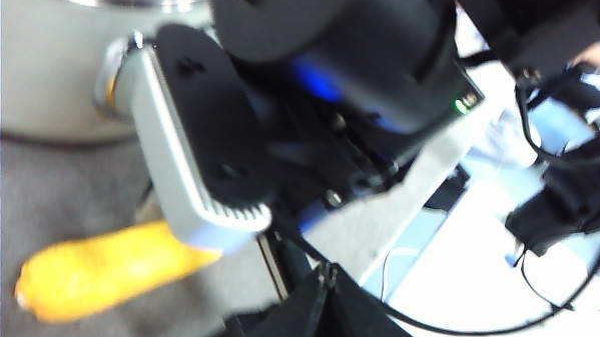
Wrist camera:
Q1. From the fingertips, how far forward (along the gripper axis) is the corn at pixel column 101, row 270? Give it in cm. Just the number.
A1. 12.5

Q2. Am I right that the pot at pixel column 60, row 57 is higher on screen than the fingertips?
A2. yes

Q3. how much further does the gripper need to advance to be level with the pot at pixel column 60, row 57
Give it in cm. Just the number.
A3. 16.1

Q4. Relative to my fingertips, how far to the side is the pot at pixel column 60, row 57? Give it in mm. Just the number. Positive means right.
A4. -151

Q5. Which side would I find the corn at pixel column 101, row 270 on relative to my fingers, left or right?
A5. left

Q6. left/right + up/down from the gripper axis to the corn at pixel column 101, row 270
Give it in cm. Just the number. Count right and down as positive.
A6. -13.2, 6.7

